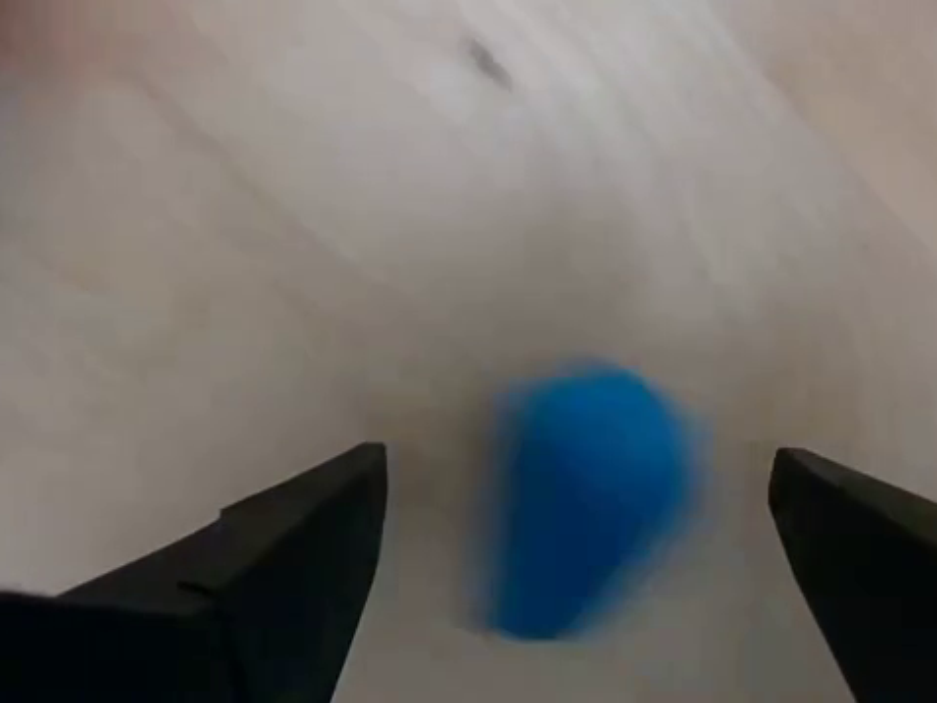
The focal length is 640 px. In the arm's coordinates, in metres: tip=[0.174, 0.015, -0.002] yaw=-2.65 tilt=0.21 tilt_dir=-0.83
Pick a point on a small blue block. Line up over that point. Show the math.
Small blue block: at (588, 497)
Where the gripper would land: (582, 427)
Gap right in the picture ≈ 0.001 m
Gap up in the picture ≈ -0.015 m
Picture right, in the arm's axes = (cos(yaw), sin(yaw)) = (cos(-2.65), sin(-2.65)) = (-0.882, -0.472)
Picture up, in the arm's axes = (-sin(yaw), cos(yaw)) = (0.472, -0.882)
Move = gap right · picture right + gap up · picture up = 0.001 · (-0.882, -0.472) + (-0.015) · (0.472, -0.882) = (-0.008, 0.013) m
Goal = tip + move = (0.174, 0.015) + (-0.008, 0.013) = (0.166, 0.028) m
Distance to move = √((-0.008)² + 0.013²) = 0.015 m
Lined up to begin with (within 0.02 m)? 0.015 < 0.02, so yes
